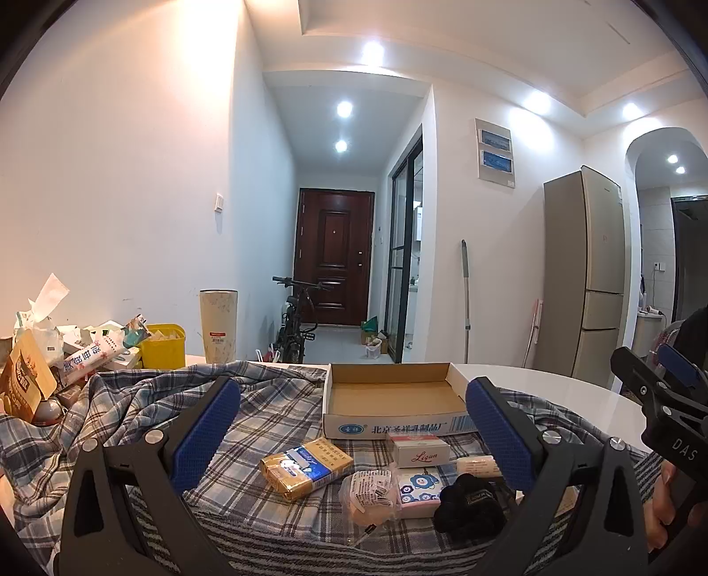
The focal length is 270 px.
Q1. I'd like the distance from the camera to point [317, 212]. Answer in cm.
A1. 416.4 centimetres

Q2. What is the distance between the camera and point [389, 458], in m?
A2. 0.289 metres

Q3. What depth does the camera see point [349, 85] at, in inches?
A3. 64.6 inches

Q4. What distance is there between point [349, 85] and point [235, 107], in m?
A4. 0.983 metres

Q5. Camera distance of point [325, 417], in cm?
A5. 31.7 centimetres

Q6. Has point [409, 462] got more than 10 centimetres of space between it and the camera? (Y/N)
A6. Y

